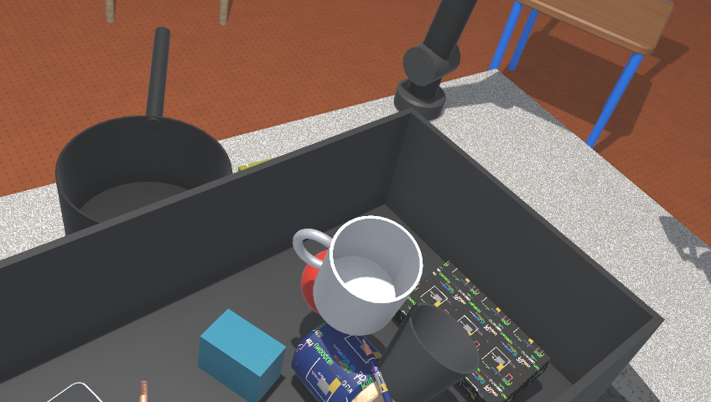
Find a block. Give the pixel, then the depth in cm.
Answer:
(241,356), 73.1 cm

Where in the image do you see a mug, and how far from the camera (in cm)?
(365, 269), 75.0 cm

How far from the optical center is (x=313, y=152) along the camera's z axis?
2.711 ft

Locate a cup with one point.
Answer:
(417, 365)

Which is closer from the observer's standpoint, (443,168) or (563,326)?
(563,326)

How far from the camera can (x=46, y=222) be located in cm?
88.7

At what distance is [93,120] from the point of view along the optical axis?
2.005 metres

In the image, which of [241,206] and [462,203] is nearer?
[241,206]

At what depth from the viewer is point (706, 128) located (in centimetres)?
262.8

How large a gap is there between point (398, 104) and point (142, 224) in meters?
0.596

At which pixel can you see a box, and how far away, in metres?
(489,332), 0.824 metres

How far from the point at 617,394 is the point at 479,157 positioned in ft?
1.450

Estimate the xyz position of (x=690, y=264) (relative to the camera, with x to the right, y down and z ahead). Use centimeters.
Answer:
(51.1, 9.7, 106.9)

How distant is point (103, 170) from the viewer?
35.98 inches

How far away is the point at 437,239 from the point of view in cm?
96.2

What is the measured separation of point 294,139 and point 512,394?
51.9 cm

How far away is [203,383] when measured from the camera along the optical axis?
2.511 ft

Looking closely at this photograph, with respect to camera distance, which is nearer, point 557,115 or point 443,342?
point 443,342

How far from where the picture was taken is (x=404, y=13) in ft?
9.216

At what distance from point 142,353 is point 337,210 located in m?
0.316

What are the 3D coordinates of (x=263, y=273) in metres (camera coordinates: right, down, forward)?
(-0.117, 0.092, 0.891)
